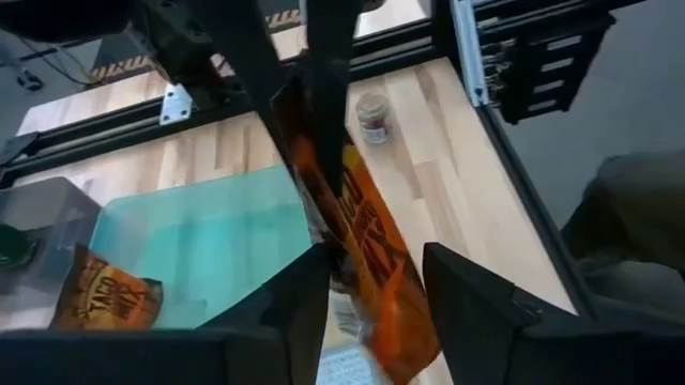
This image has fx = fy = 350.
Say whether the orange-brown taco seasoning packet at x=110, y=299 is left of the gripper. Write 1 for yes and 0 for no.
1
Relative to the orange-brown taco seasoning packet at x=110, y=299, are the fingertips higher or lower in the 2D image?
The fingertips are higher in the 2D image.
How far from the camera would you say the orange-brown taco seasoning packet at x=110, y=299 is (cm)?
The camera is 33.8 cm from the orange-brown taco seasoning packet at x=110, y=299.
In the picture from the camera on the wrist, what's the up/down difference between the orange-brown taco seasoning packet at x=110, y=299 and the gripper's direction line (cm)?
Shift 15.6 cm down to line up.
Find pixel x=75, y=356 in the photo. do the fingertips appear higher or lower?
The fingertips are higher in the photo.
